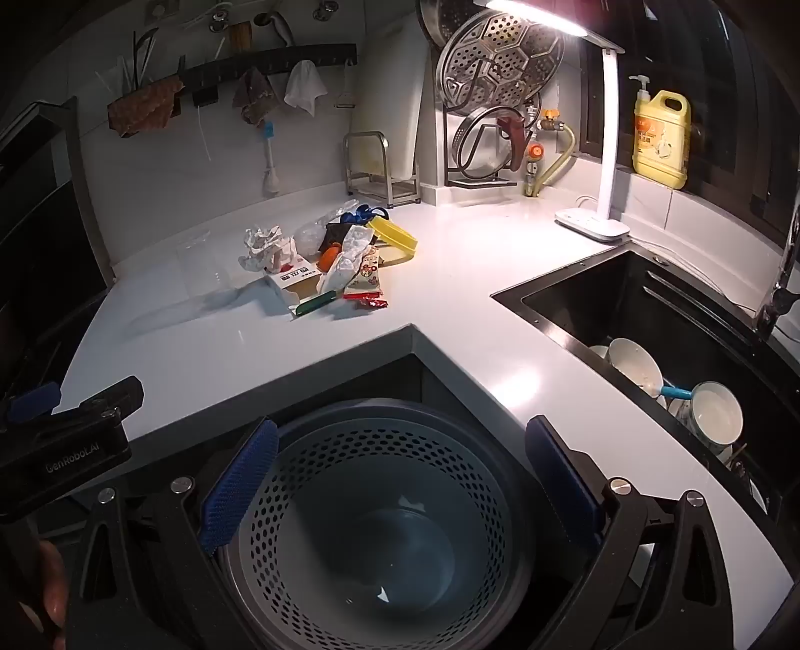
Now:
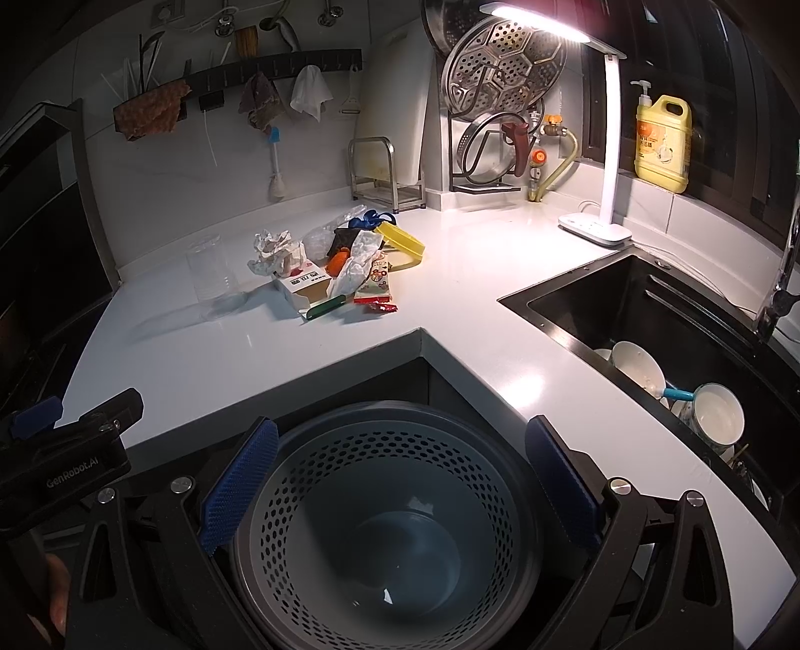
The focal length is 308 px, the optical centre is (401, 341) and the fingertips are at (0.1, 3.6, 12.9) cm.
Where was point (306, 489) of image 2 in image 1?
[296, 487]
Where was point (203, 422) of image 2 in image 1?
[199, 417]
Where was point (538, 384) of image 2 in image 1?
[533, 382]
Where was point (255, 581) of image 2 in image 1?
[244, 580]
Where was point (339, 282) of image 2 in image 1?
[329, 278]
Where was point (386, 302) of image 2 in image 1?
[376, 297]
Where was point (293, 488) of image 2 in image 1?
[284, 486]
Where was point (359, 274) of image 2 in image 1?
[349, 270]
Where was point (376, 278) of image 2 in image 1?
[366, 274]
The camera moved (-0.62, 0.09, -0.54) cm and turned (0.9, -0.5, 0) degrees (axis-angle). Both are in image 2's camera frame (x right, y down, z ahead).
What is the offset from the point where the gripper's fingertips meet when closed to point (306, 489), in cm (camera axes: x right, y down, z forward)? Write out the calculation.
In image 1: (296, 487)
Lens distortion: too large to triangulate
Depth ≈ 31.2 cm
Right of the camera ≈ -11.0 cm
Down from the camera ≈ 17.0 cm
Offset = (right, down, depth) - fingertips = (-11.0, 17.0, 31.2) - (0.1, 3.6, 12.9) = (-11.1, 13.4, 18.3) cm
Would closing now pinch that exact spot? no
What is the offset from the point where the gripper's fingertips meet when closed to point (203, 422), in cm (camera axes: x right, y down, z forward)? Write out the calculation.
In image 1: (199, 417)
Lens distortion: too large to triangulate
Depth ≈ 21.9 cm
Right of the camera ≈ -17.1 cm
Down from the camera ≈ 7.0 cm
Offset = (right, down, depth) - fingertips = (-17.1, 7.0, 21.9) - (0.1, 3.6, 12.9) = (-17.2, 3.4, 9.0) cm
Would closing now pinch that exact spot? no
